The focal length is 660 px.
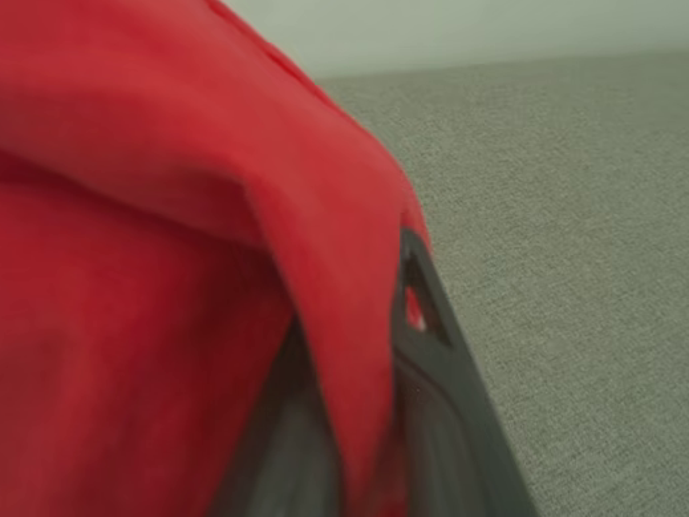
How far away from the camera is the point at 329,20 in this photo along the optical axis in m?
0.45

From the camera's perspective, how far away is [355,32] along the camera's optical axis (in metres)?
0.47

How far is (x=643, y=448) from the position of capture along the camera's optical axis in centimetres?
23.7

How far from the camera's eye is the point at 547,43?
1.743 ft

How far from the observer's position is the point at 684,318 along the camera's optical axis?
0.29 meters

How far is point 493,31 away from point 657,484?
15.16 inches

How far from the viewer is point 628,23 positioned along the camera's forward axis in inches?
21.50

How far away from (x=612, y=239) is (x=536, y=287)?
6.3cm

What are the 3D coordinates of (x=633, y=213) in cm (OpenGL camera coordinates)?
(15.6, 2.4, -33.4)

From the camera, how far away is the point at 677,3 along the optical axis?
1.820ft

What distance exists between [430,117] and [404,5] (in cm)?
13.7

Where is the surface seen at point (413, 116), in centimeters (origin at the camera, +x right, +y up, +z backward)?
(4.1, 8.4, -37.4)

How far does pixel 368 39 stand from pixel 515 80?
117 mm

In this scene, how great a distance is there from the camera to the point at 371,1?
454 mm

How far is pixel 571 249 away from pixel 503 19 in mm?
271

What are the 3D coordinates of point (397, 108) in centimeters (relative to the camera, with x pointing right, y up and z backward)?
(3.2, 8.9, -37.8)

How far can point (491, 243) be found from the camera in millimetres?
302
